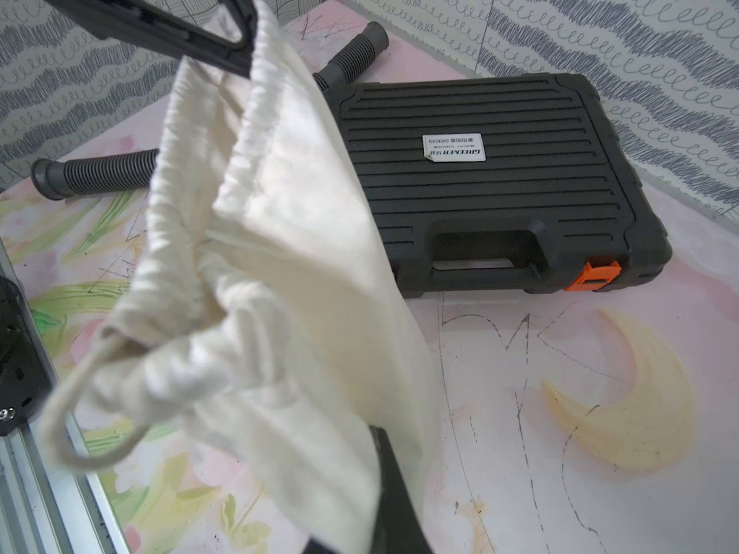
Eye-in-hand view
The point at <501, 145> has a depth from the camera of 36.7 cm.
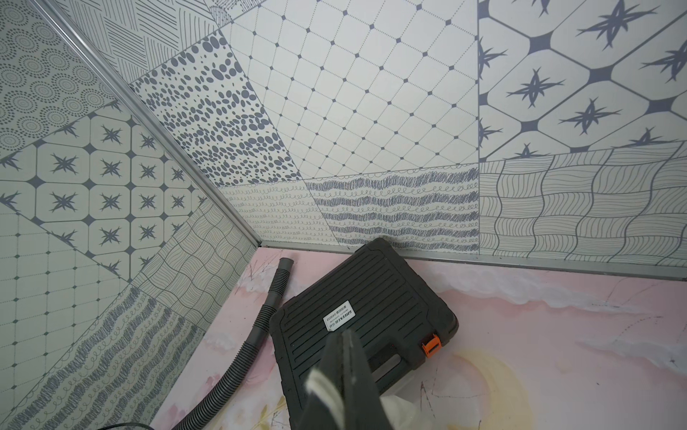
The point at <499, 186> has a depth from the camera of 46.9 cm.
